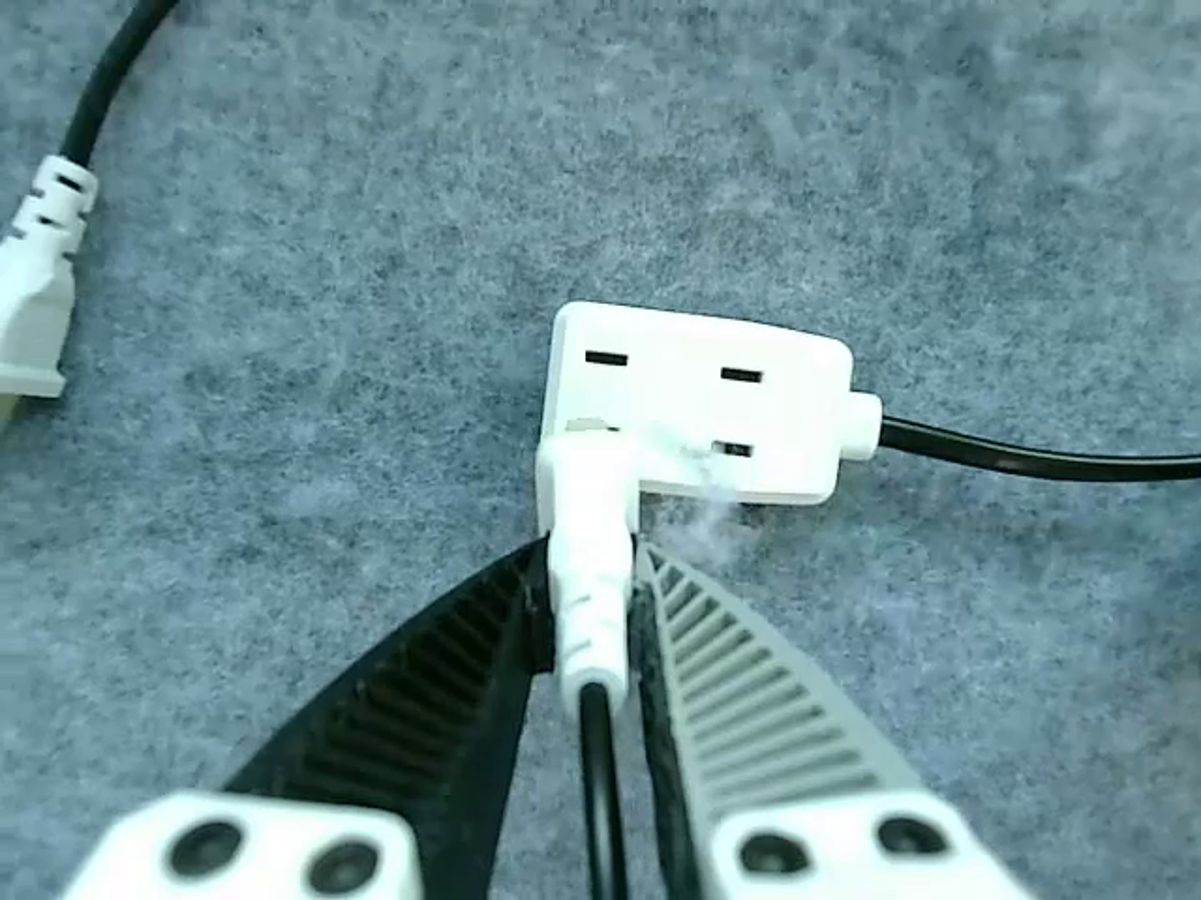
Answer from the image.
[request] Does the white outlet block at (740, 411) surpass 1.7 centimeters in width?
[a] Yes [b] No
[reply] a
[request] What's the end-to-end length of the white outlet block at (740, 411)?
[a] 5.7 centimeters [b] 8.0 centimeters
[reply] a
